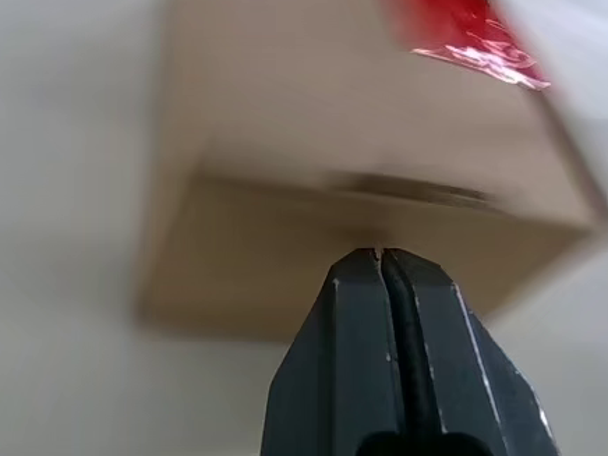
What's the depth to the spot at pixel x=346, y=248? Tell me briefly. Estimated at 10.0 cm.
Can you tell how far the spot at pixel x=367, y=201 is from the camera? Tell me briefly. It's roughly 9.1 cm from the lens.
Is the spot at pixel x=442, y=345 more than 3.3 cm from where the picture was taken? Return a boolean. true
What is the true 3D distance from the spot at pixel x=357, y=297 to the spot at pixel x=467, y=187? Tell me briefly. The distance is about 4.2 cm.
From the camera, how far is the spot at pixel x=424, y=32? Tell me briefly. Maybe 13.5 cm.
